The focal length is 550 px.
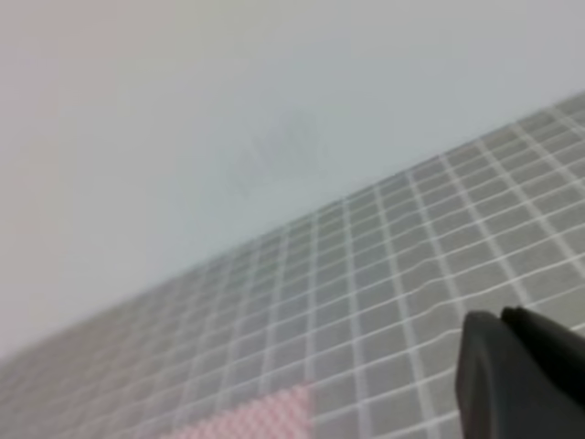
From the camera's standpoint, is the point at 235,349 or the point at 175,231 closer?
the point at 235,349

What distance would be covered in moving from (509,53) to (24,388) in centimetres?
71.4

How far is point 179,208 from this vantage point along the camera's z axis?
0.74 metres

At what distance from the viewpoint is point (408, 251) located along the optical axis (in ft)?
1.74

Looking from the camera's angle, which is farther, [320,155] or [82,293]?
[82,293]

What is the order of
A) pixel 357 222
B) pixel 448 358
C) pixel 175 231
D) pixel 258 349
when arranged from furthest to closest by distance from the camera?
1. pixel 175 231
2. pixel 357 222
3. pixel 258 349
4. pixel 448 358

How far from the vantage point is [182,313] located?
2.219ft

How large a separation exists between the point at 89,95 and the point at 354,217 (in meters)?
0.35

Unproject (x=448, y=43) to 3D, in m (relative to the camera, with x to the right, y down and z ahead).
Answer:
(0.179, -0.208, 0.607)

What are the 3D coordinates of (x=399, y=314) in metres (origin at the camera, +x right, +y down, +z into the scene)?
(0.095, 0.064, 0.453)

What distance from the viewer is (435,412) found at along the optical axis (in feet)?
1.15

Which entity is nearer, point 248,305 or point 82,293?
point 248,305

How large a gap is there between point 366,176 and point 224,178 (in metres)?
0.18

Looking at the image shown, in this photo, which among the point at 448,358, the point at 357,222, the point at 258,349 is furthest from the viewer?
the point at 357,222

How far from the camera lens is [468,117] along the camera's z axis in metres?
0.65

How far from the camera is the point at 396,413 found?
1.203ft

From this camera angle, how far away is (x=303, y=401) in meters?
0.42

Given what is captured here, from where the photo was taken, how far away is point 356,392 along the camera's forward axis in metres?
0.40

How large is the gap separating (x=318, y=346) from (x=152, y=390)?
7.48 inches

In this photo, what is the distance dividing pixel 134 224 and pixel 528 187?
1.616 ft

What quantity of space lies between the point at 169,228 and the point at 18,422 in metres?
0.29

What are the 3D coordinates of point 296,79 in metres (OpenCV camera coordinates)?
(0.016, -0.181, 0.644)

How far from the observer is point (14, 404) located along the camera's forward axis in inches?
27.66
